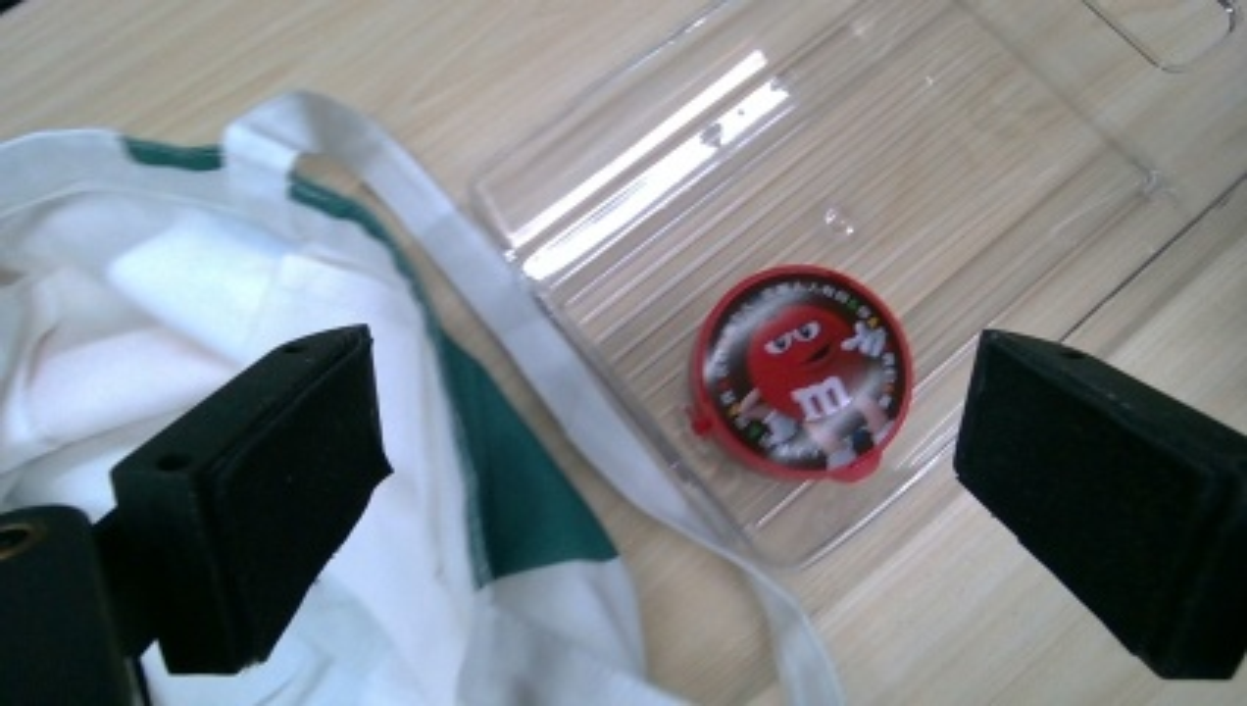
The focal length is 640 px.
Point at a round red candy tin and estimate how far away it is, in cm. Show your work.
Location: (804, 369)
Opposite edges: (692, 366), (909, 378)
Span in pixels = sqrt((909 - 692)^2 + (378 - 366)^2) = 217 px
True span: about 6.4 cm
Distance = focal length * true span / span in pixels = 640 * 6.4 / 217 = 18.9 cm
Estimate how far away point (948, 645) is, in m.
0.25
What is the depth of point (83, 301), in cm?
26.2
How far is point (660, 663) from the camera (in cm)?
24.9
